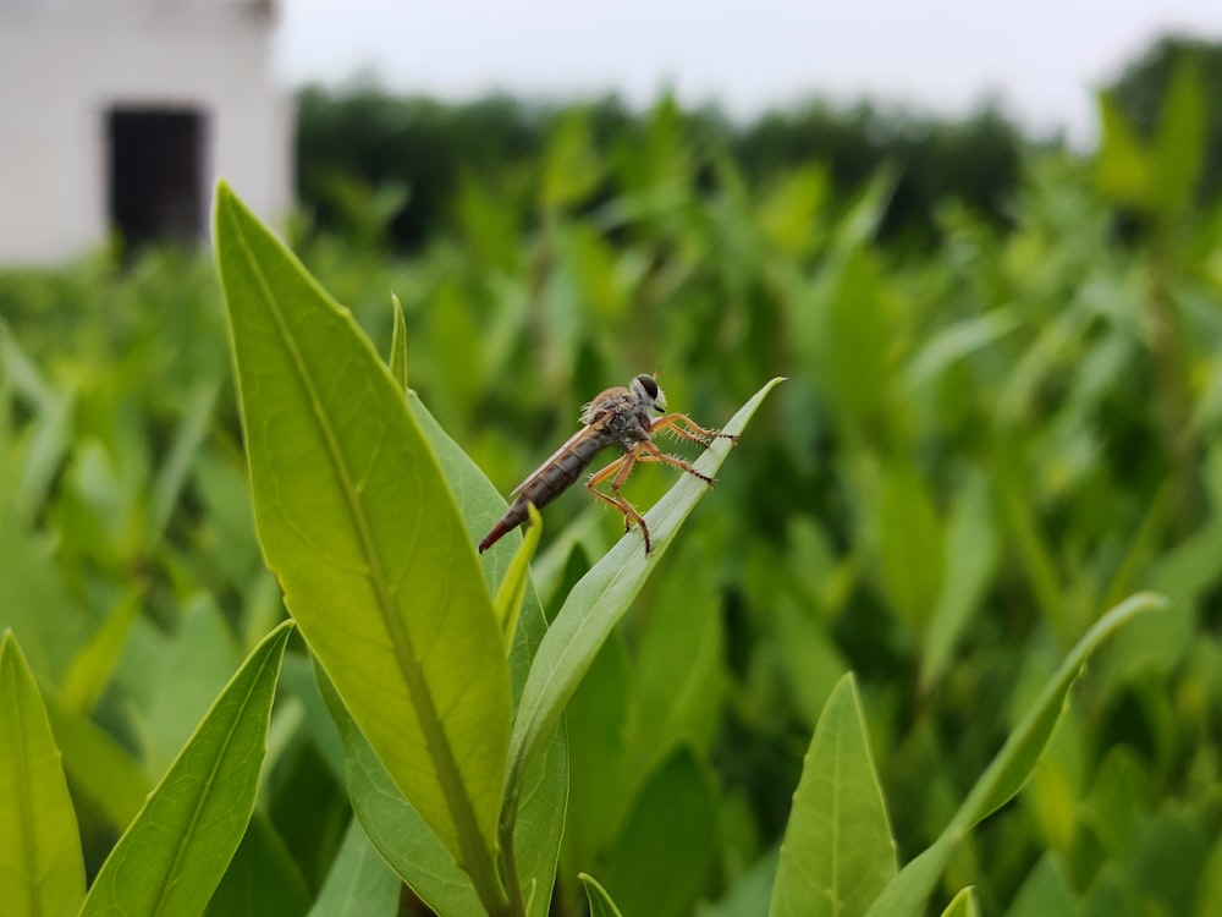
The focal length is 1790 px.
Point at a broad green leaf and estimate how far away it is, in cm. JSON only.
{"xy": [368, 542], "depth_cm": 16.4}
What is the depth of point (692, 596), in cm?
24.0
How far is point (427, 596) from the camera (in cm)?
16.5
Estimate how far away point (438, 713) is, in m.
0.17
